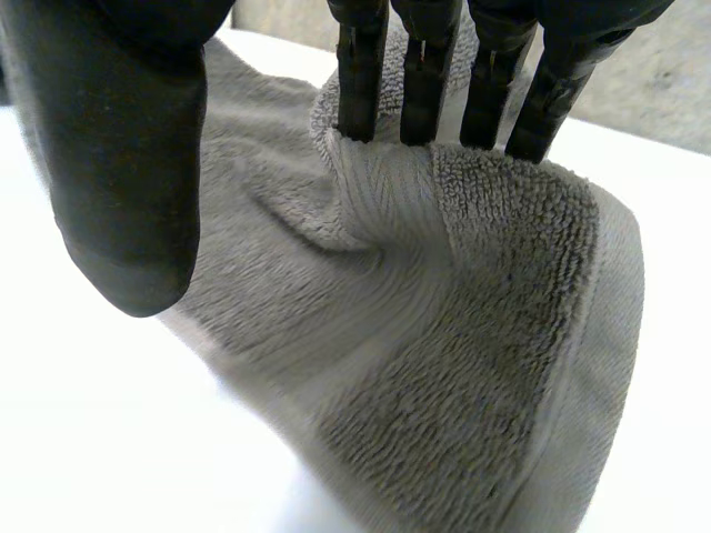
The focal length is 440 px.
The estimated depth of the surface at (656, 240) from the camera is 361 millimeters.
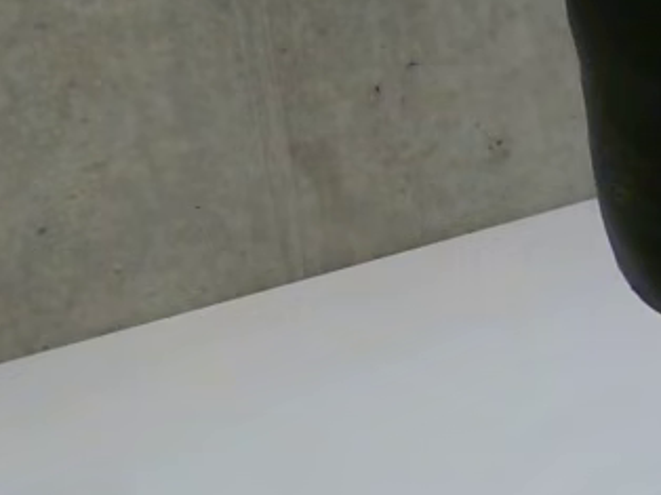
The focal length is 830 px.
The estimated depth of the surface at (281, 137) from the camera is 710 millimeters.
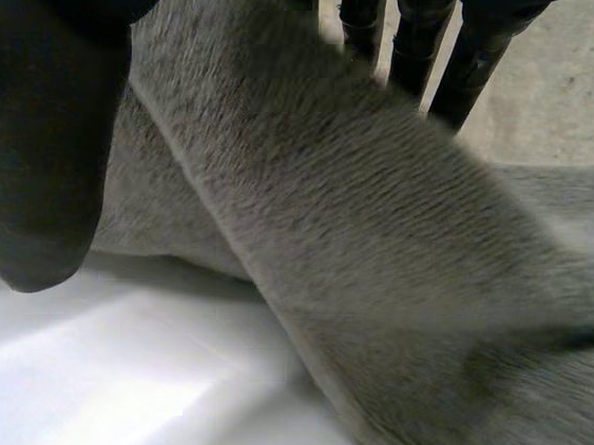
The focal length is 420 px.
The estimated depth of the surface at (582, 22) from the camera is 520 millimeters.
